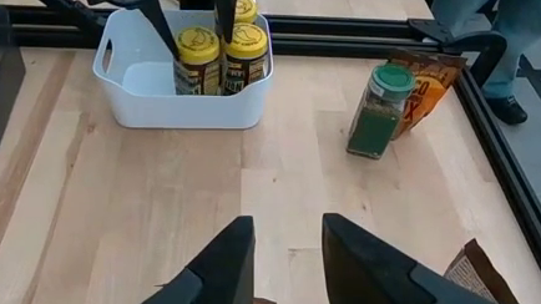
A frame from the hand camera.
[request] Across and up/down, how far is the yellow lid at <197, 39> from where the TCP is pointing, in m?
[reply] Left by 0.060 metres; up by 0.029 metres.
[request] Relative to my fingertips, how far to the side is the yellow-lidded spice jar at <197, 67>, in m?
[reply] Left by 0.060 metres.
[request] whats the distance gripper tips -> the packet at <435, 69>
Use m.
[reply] 0.389 metres.
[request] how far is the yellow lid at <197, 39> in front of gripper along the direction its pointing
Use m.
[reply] 0.342 metres.
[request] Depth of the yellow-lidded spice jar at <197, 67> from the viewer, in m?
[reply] 0.419 metres.
